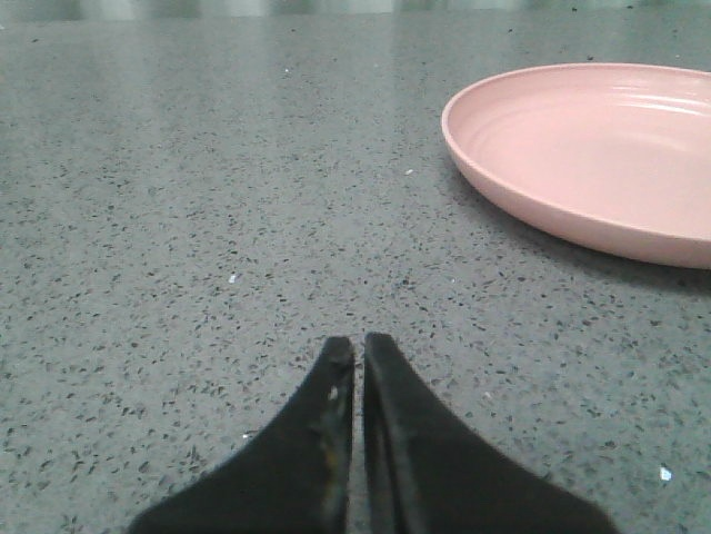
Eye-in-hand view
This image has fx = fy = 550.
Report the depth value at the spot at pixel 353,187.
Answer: 0.281 metres
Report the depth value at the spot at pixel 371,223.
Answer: 0.252 metres
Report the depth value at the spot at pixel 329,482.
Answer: 0.061 metres
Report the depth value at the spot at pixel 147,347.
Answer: 0.188 metres
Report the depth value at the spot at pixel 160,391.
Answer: 0.172 metres
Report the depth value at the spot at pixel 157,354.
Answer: 0.186 metres
